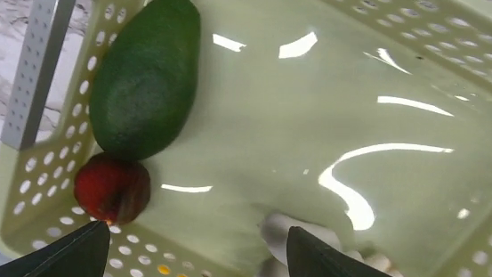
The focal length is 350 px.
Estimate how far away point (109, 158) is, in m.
0.228
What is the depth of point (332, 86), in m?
0.220
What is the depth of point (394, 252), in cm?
25.1
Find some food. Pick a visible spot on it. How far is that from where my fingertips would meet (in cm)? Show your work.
Where the fingertips would meet: at (194, 235), depth ~ 14.9 cm
Food: at (145, 86), depth ~ 18.4 cm
Forward = object depth - fingertip depth = 18.4 - 14.9 = 3.5 cm
Right of the fingertips ~ -2.8 cm
Down from the fingertips ~ -7.4 cm
Total distance = sqrt(forward**2 + right**2 + down**2) = sqrt(3.5**2 + (-2.8)**2 + (-7.4)**2) = 8.7 cm
